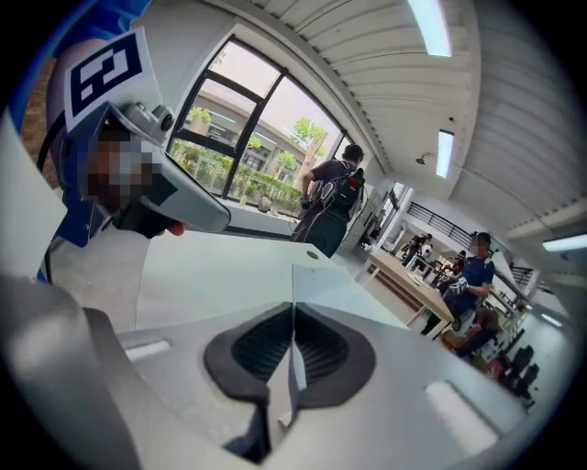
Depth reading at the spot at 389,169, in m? 3.68 m
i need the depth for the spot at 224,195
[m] 2.03 m
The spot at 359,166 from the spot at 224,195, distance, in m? 3.38 m
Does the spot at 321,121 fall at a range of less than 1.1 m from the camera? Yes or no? no
